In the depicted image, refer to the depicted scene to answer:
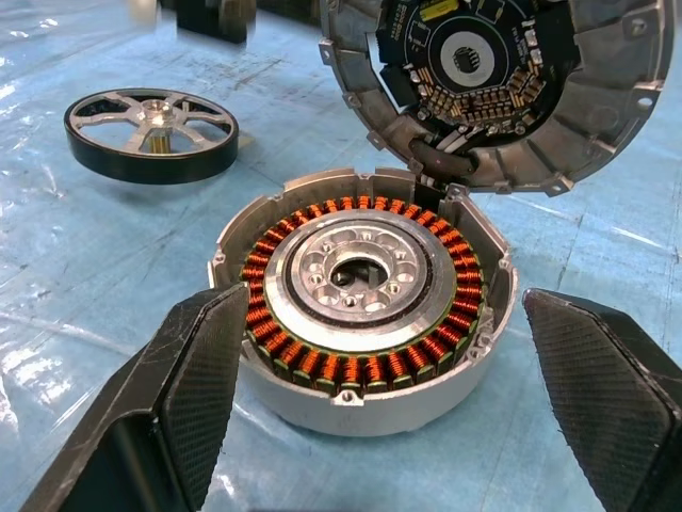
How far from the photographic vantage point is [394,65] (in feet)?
0.435

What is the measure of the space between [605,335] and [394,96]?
0.099 m

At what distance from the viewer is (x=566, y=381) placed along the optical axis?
0.085m

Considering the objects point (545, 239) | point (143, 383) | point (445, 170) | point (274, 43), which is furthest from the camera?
point (274, 43)

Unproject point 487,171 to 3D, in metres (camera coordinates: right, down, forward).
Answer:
(0.051, -0.029, 0.140)

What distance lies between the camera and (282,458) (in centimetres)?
12.6

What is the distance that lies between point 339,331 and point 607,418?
0.224 ft

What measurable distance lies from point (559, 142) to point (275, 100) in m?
0.217

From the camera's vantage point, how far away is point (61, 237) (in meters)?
0.205

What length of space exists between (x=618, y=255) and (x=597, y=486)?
12.7 centimetres

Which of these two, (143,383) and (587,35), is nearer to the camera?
(143,383)

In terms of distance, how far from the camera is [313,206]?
0.534ft

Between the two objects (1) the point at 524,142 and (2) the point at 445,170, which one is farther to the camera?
(2) the point at 445,170

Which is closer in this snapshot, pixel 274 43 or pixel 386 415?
pixel 386 415

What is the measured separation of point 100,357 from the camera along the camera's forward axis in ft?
0.510

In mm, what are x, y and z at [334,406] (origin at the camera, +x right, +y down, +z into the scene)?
(0, 37, 105)

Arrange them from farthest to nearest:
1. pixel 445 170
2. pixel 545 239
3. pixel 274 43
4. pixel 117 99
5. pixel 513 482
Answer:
pixel 274 43
pixel 117 99
pixel 545 239
pixel 445 170
pixel 513 482

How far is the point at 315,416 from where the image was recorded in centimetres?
11.2

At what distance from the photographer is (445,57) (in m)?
0.122

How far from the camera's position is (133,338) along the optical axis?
16.0cm

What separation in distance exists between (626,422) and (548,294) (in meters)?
0.033

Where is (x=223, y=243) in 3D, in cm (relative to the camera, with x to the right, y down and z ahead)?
(-3.8, -0.5, 14.3)
